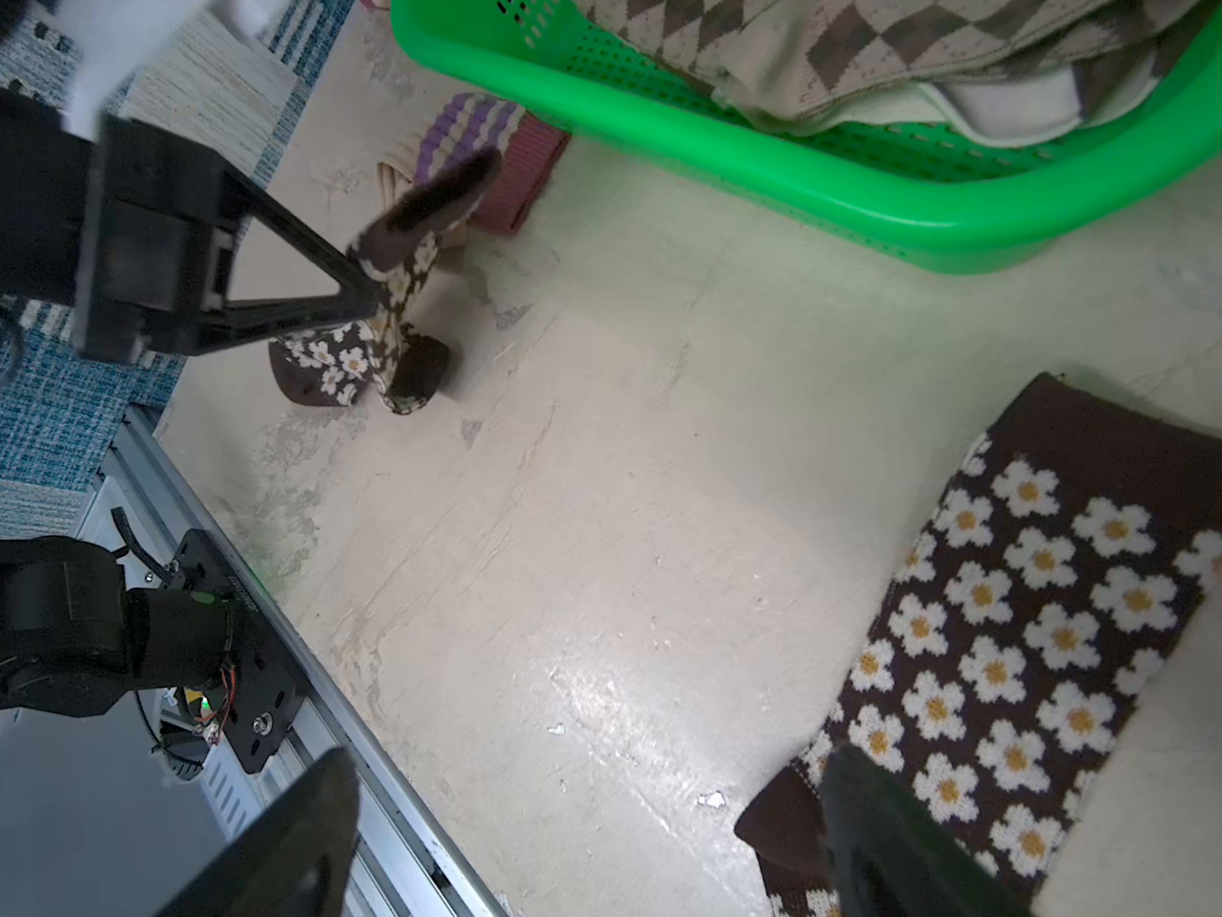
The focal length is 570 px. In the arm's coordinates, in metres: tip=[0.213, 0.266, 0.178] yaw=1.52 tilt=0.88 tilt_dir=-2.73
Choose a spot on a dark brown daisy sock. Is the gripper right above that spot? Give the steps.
Dark brown daisy sock: pixel (1065, 559)
Spot straight below the gripper: (783, 708)
Gap right in the picture ≈ 0.102 m
Gap up in the picture ≈ 0.051 m
Picture right, in the arm's axes = (cos(yaw), sin(yaw)) = (cos(1.52), sin(1.52)) = (0.051, 0.999)
Picture up, in the arm's axes = (-sin(yaw), cos(yaw)) = (-0.999, 0.051)
Move = gap right · picture right + gap up · picture up = 0.102 · (0.051, 0.999) + 0.051 · (-0.999, 0.051) = (-0.046, 0.104) m
Target = tip + move = (0.213, 0.266) + (-0.046, 0.104) = (0.167, 0.370) m
Length of the move = √((-0.046)² + 0.104²) = 0.114 m
Lined up (within 0.02 m)? 0.114 ≥ 0.02, so no
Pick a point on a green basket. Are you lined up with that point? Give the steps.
Green basket: pixel (953, 203)
Spot straight below the gripper: (783, 708)
Gap right in the picture ≈ 0.075 m
Gap up in the picture ≈ 0.129 m
Picture right, in the arm's axes = (cos(yaw), sin(yaw)) = (cos(1.52), sin(1.52)) = (0.051, 0.999)
Picture up, in the arm's axes = (-sin(yaw), cos(yaw)) = (-0.999, 0.051)
Move = gap right · picture right + gap up · picture up = 0.075 · (0.051, 0.999) + 0.129 · (-0.999, 0.051) = (-0.125, 0.082) m
Target = tip + move = (0.213, 0.266) + (-0.125, 0.082) = (0.088, 0.348) m
Length of the move = √((-0.125)² + 0.082²) = 0.149 m
Lined up (within 0.02 m)? 0.149 ≥ 0.02, so no
